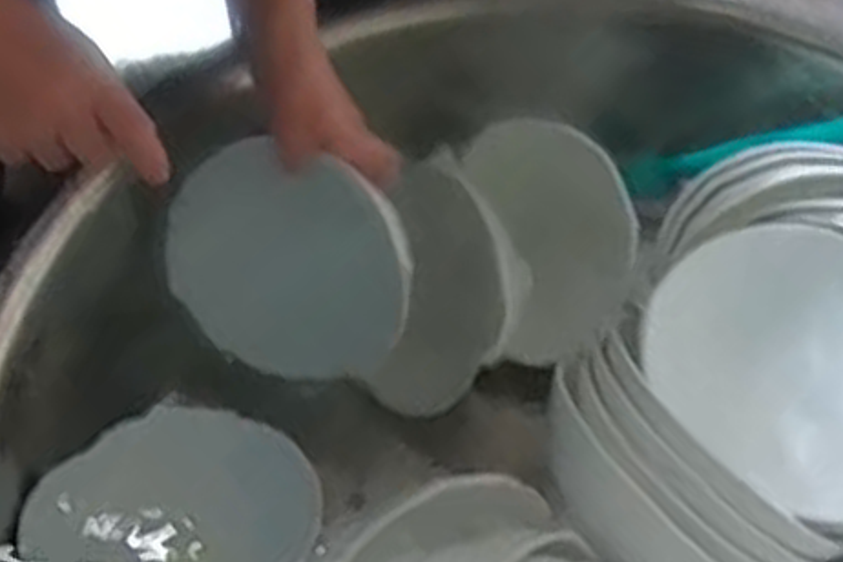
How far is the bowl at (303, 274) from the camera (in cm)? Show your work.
Opposite edges: (163, 259), (410, 259)
Physical size ≈ 16.3 cm
Size in the image = 410 − 163 = 247 px
Focal length ≈ 1250 px
Depth = focal length × physical size ÷ size in the image = 1250 × 16.3 ÷ 247 = 82.5 cm
